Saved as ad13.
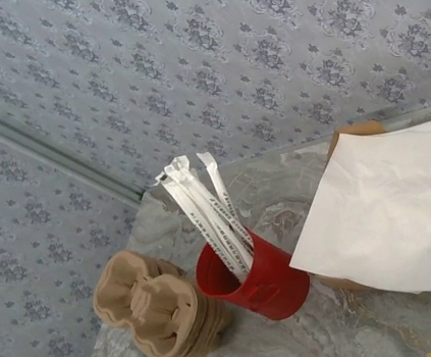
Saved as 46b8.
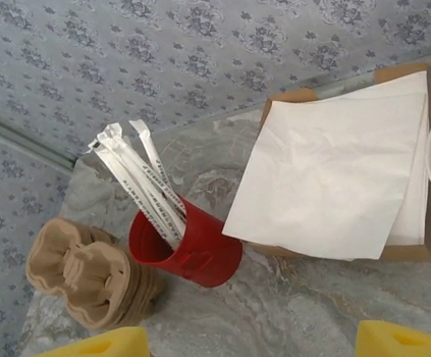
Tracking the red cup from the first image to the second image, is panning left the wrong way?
No.
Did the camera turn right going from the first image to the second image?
Yes.
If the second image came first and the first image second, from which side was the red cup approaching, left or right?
Left.
